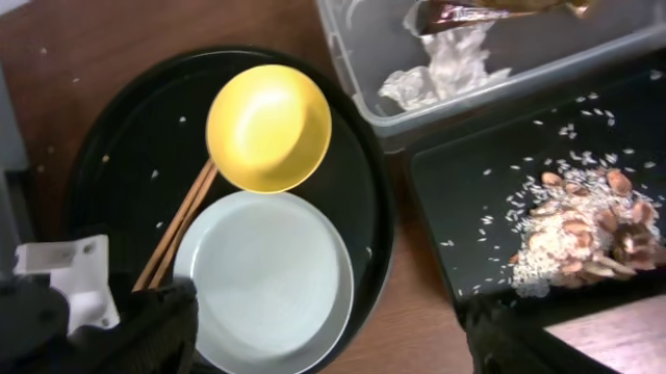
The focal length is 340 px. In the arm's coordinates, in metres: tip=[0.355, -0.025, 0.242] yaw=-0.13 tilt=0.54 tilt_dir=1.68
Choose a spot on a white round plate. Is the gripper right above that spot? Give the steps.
White round plate: at (262, 256)
Going straight down, the gripper lands at: (366, 245)
Error right in the picture: about -0.108 m
Error up in the picture: about -0.014 m
Picture right, in the arm's axes = (cos(yaw), sin(yaw)) = (cos(-0.13), sin(-0.13)) = (0.992, -0.130)
Picture up, in the arm's axes = (-sin(yaw), cos(yaw)) = (0.130, 0.992)
Move = error right * picture right + error up * picture up = -0.108 * (0.992, -0.130) + (-0.014) * (0.130, 0.992) = (-0.109, 0.000) m
Goal = tip + move = (0.355, -0.025) + (-0.109, 0.000) = (0.246, -0.025) m
Distance to move = sqrt((-0.109)^2 + 0.000^2) = 0.109 m
Lined up (within 0.02 m)? 0.109 >= 0.02, so no
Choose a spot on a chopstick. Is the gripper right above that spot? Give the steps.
Chopstick: at (200, 181)
Going straight down, the gripper lands at: (366, 245)
Error right in the picture: about -0.183 m
Error up in the picture: about 0.066 m
Picture right, in the arm's axes = (cos(yaw), sin(yaw)) = (cos(-0.13), sin(-0.13)) = (0.992, -0.130)
Picture up, in the arm's axes = (-sin(yaw), cos(yaw)) = (0.130, 0.992)
Move = error right * picture right + error up * picture up = -0.183 * (0.992, -0.130) + 0.066 * (0.130, 0.992) = (-0.173, 0.089) m
Goal = tip + move = (0.355, -0.025) + (-0.173, 0.089) = (0.182, 0.064) m
Distance to move = sqrt((-0.173)^2 + 0.089^2) = 0.195 m
Lined up (within 0.02 m)? 0.195 >= 0.02, so no
